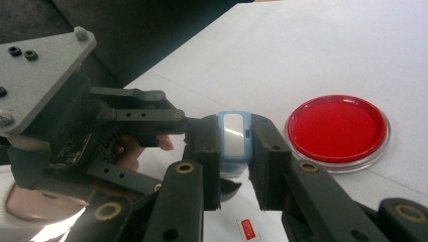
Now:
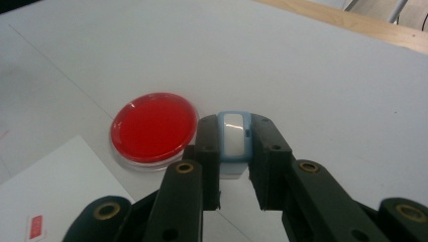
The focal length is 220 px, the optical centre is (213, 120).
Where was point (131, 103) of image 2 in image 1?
[297, 108]
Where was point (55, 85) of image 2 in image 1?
[210, 108]
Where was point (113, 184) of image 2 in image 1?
hidden
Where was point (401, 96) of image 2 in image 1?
out of view
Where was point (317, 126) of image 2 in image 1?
out of view
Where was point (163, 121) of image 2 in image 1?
[341, 119]
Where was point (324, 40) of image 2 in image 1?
out of view
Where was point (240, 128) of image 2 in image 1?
moved
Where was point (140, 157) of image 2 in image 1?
[336, 156]
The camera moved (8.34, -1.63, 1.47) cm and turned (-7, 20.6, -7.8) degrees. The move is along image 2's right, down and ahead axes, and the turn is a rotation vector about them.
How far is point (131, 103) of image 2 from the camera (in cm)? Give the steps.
In image 1: (297, 108)
Lens distortion: small
Without the rotation = (297, 108) rotated by (7, -20.6, 7.8) degrees = (217, 88)
Parallax in x = 217 - 131 = 86 px
Pixels from centre = 217 - 213 = 4 px
Depth = (focal length * move right - pixels from centre * move ahead) / parallax = (220 * 8.34 - 4 * 1.47) / 86 = (1834.8 - 5.88) / 86 = 1828.92 / 86 = 21.3 cm
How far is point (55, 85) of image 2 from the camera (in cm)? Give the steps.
In image 1: (210, 108)
Lens distortion: small
Without the rotation = (210, 108) rotated by (7, -20.6, 7.8) degrees = (130, 73)
Parallax in x = 130 - 55 = 75 px
Pixels from centre = 130 - 213 = -83 px
Depth = (focal length * move right - pixels from centre * move ahead) / parallax = (220 * 8.34 - (-83) * 1.47) / 75 = (1834.8 - (-122.01)) / 75 = 1956.81 / 75 = 26.1 cm
